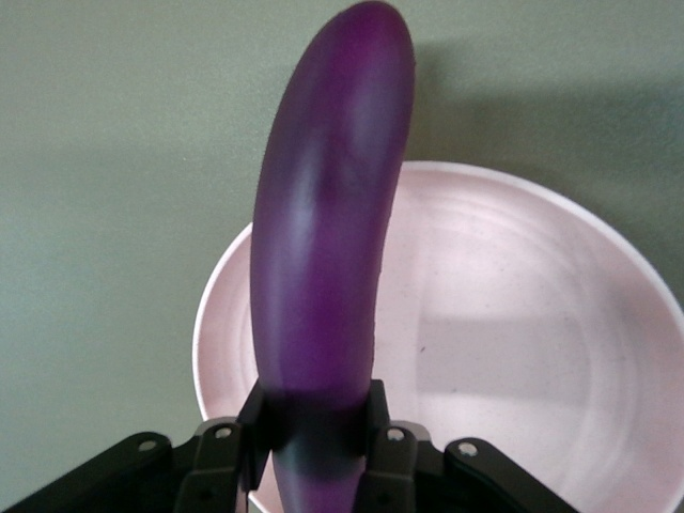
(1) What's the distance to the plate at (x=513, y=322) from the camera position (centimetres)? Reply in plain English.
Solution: The plate at (x=513, y=322) sits 16.3 centimeters from the camera.
